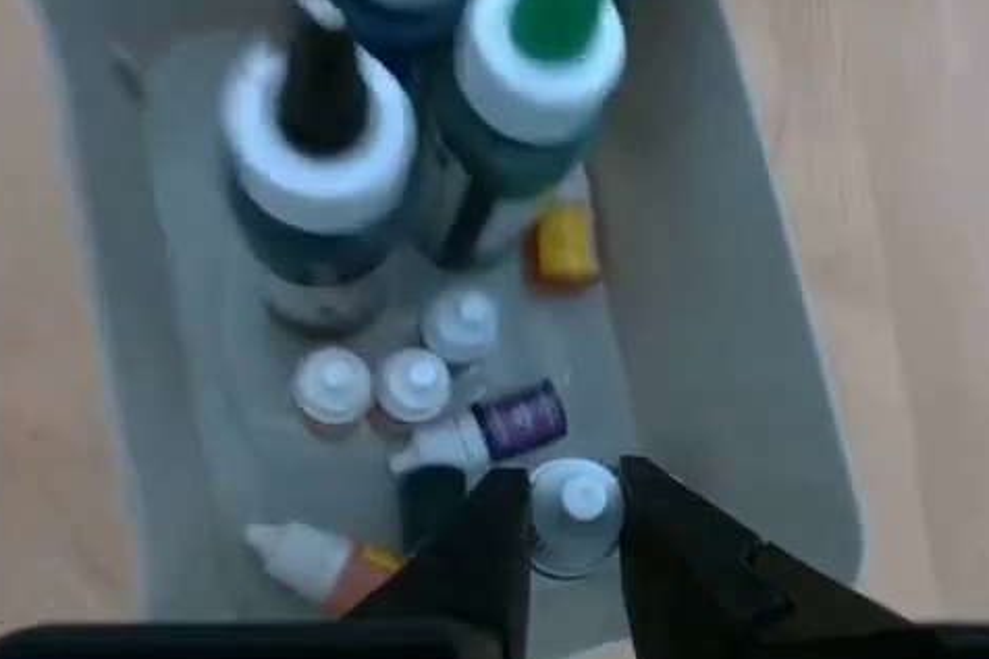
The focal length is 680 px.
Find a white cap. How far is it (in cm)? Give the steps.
Position in the image: (333, 379)
Edges: (293, 385), (370, 385)
Span in pixels = 370 − 293 = 77 px
Real span ≈ 2.0 cm
Distance = focal length × real span ÷ span in pixels = 680 × 2.0 ÷ 77 = 17.7 cm
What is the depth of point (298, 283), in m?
0.15
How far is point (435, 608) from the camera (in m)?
0.06
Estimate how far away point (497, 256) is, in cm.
19.6
